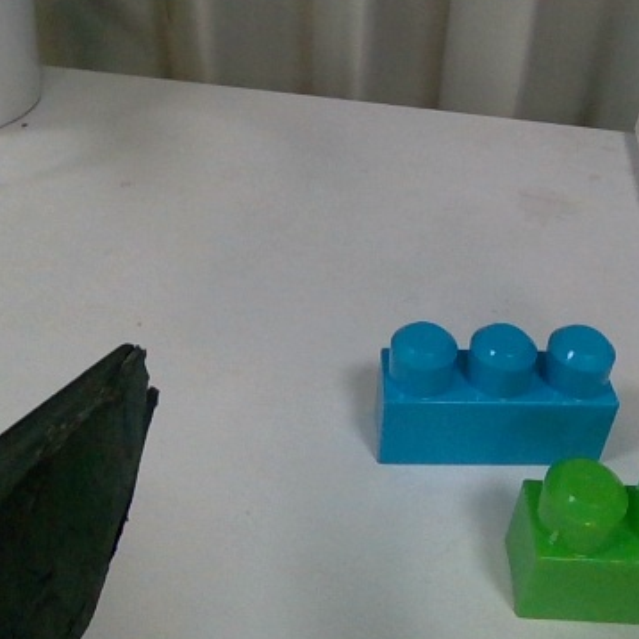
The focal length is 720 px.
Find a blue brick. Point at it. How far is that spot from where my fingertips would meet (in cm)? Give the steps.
Where the fingertips would meet: pixel (439, 370), depth ≈ 10.2 cm
Blue brick: pixel (500, 400), depth ≈ 28.3 cm
Forward = object depth − fingertip depth = 28.3 − 10.2 = 18.1 cm
Right of the fingertips ≈ 4.3 cm
Down from the fingertips ≈ 4.5 cm
Total distance = √(forward² + right² + down²) = √(18.1² + 4.3² + 4.5²) = 19.1 cm
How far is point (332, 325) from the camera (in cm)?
37.3
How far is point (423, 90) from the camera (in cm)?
71.7
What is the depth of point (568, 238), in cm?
45.6
